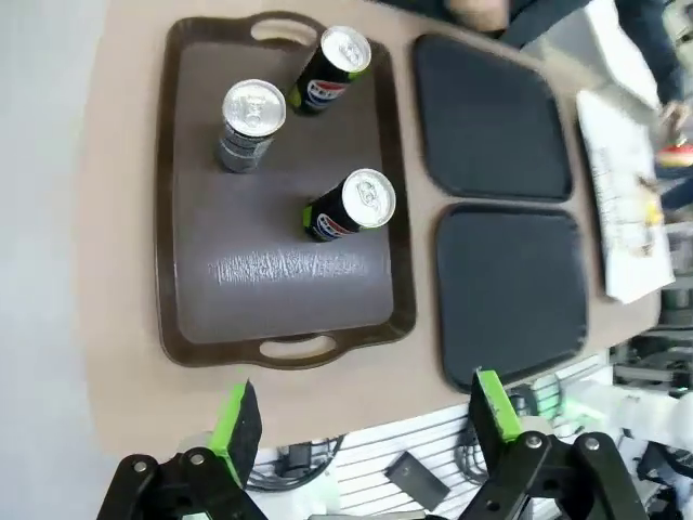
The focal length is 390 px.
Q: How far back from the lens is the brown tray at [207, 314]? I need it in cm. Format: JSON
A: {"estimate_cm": 39}
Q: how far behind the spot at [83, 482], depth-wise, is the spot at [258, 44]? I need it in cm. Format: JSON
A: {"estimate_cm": 8}
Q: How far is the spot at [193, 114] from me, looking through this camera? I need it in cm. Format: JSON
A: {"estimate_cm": 38}
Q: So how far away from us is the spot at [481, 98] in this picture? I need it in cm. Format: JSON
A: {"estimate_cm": 55}
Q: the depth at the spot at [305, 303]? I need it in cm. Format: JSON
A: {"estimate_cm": 43}
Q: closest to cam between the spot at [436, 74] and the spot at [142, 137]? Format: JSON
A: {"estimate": "spot at [142, 137]"}
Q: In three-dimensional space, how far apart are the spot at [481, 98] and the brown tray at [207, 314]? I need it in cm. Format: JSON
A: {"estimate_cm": 51}
